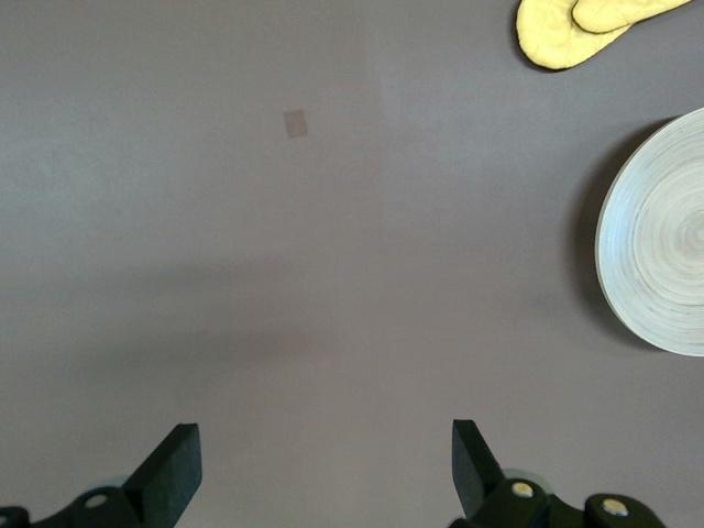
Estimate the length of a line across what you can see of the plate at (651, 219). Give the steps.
Real size ~ 23.9 cm
Edge pixels: (649, 139), (649, 341)
Apparent size = 341 - 139 = 202 px
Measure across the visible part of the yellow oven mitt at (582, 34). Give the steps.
Real size ~ 11.5 cm
Edge pixels: (518, 34), (620, 34)
Apparent size = 620 - 518 = 102 px
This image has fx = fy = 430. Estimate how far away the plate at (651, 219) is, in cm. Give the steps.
Distance from the camera = focal length * real size / apparent size = 430 * 23.9 / 202 = 50.9 cm
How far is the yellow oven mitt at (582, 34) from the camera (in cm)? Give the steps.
Distance from the camera = focal length * real size / apparent size = 430 * 11.5 / 102 = 48.5 cm
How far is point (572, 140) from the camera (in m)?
0.505
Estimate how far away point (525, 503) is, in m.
0.099
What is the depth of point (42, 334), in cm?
52.8
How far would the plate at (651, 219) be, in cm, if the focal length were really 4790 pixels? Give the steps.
Distance from the camera = focal length * real size / apparent size = 4790 * 23.9 / 202 = 566.7 cm
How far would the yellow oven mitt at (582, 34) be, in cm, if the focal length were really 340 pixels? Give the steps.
Distance from the camera = focal length * real size / apparent size = 340 * 11.5 / 102 = 38.3 cm
